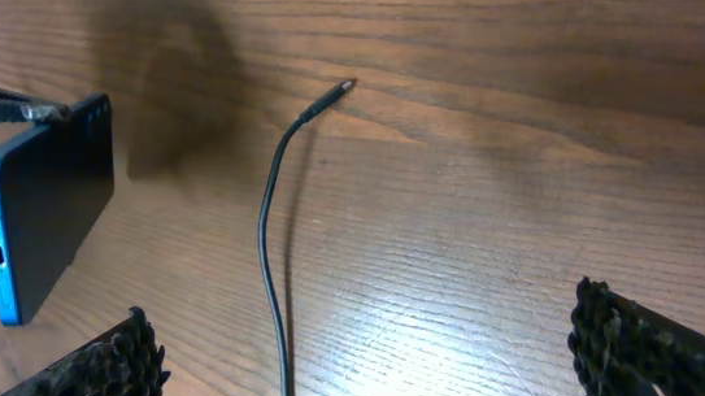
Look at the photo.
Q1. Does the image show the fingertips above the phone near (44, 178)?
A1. No.

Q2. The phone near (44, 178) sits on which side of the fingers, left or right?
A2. For the phone near (44, 178), it's left.

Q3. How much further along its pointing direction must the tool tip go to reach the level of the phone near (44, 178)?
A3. It's 97 mm.

